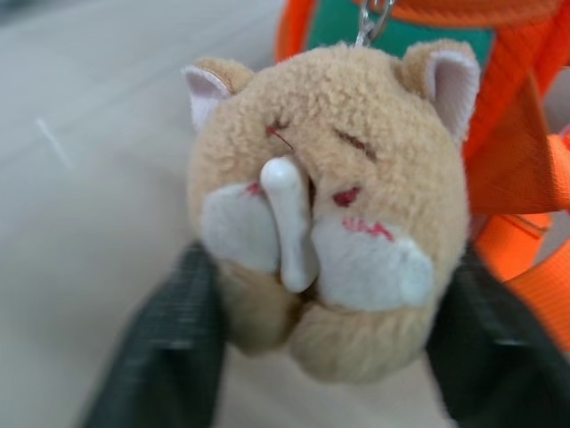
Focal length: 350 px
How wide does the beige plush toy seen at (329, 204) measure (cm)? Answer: 5.8 centimetres
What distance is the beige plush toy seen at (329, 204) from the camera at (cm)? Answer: 6.7 centimetres
